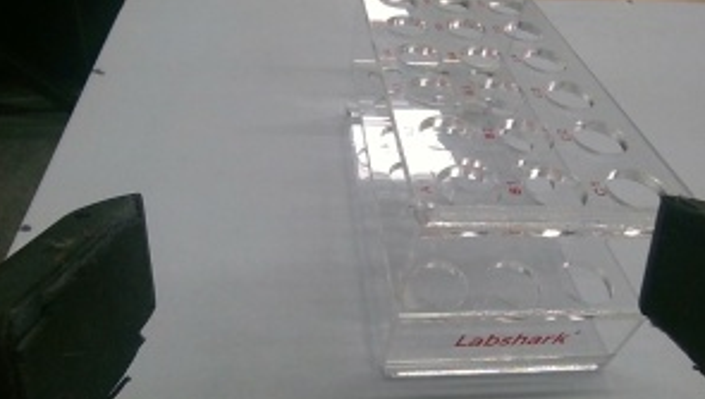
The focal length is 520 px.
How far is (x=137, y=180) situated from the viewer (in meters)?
0.231

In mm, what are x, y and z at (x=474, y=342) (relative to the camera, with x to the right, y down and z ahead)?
(39, 47, 168)

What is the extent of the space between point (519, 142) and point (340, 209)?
95 mm

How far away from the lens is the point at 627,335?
0.168 meters

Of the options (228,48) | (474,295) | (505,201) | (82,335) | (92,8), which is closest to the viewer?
(82,335)

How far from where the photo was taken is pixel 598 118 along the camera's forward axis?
16.9 centimetres

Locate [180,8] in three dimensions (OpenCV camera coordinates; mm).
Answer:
(-121, -134, 363)

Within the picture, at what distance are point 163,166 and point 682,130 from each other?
0.285 m

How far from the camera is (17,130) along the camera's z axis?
4.240 feet

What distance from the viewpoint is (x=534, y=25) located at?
220 millimetres

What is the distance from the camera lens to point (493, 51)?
0.653 ft

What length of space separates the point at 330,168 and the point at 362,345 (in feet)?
0.316

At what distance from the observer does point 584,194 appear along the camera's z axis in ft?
0.454

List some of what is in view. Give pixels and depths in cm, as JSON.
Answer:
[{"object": "rack", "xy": [503, 194], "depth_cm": 13.6}]

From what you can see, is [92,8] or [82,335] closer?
[82,335]

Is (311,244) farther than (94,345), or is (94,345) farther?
(311,244)

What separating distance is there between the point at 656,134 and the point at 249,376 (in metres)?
0.259

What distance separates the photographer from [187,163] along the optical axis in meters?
0.243
